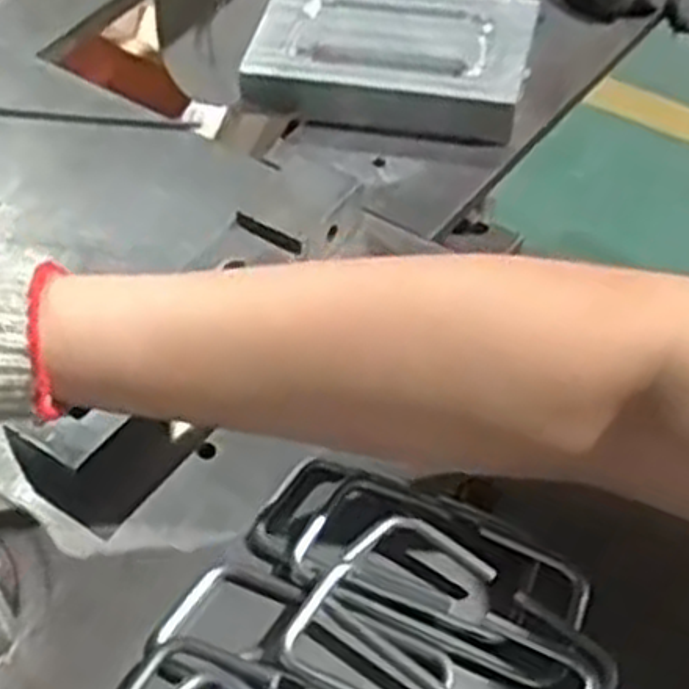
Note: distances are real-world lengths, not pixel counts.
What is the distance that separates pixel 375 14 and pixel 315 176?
0.484ft

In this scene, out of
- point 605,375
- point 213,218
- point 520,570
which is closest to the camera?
point 605,375

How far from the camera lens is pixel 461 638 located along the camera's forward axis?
392 millimetres

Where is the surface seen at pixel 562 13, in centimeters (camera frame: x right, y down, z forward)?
(12.1, -18.4, 66.3)

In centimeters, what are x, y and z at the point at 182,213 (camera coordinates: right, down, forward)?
(-7.9, -6.3, 54.6)

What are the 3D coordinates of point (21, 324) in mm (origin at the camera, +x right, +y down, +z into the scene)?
(-104, -6, 353)

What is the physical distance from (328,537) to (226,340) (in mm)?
102

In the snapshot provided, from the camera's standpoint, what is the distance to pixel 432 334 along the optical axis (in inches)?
14.52

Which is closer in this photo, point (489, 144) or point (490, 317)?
point (490, 317)

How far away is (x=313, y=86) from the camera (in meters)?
0.588

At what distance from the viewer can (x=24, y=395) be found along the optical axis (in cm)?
36.1

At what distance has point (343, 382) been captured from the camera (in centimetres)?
37.7

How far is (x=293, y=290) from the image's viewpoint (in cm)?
37.2

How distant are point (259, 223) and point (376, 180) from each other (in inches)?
3.50

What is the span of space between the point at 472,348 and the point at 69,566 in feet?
0.572

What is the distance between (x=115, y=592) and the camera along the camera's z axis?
409 millimetres

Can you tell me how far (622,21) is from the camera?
0.653 m

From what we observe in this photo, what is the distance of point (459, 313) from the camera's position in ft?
1.209

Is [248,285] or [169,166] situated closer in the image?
[248,285]

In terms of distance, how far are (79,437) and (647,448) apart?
0.209 metres

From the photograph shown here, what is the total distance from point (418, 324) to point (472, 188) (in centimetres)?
21.5

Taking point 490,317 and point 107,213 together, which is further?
point 107,213

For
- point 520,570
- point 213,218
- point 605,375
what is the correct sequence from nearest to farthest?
1. point 605,375
2. point 520,570
3. point 213,218
